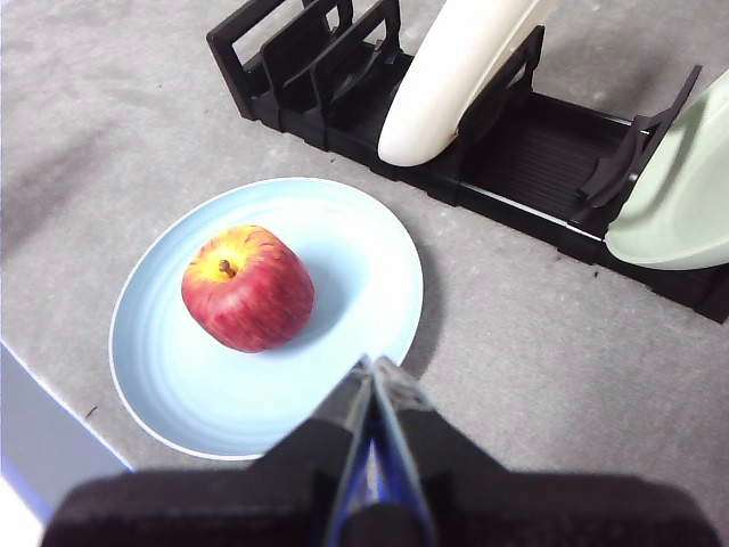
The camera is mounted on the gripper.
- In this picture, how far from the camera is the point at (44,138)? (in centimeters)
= 48.0
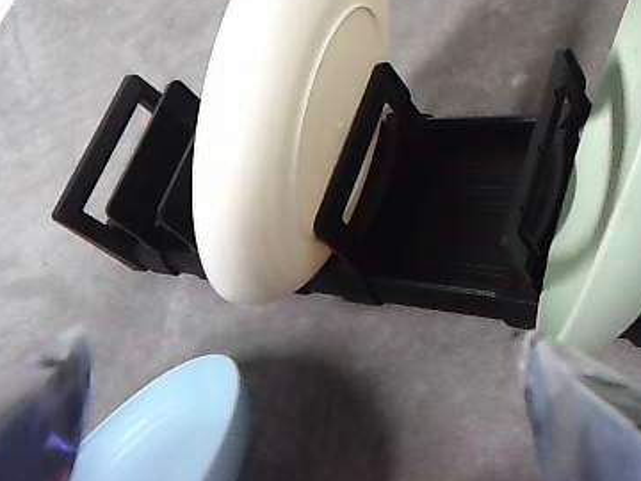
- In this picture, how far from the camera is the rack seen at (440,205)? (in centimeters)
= 44.6
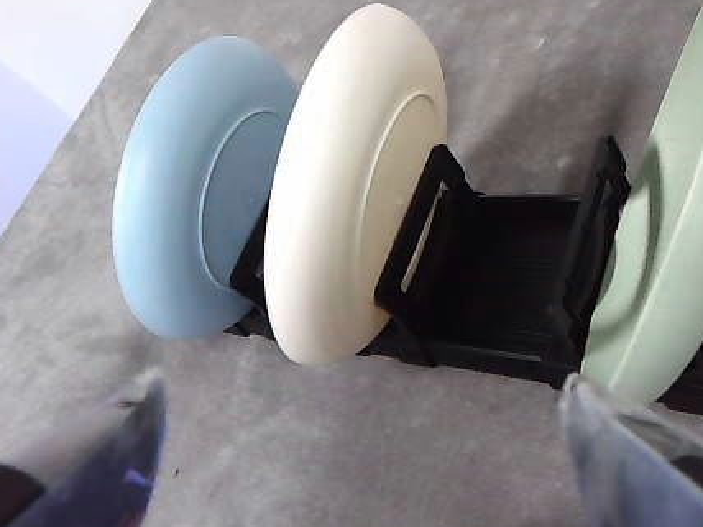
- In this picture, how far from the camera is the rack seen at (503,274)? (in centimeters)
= 44.2
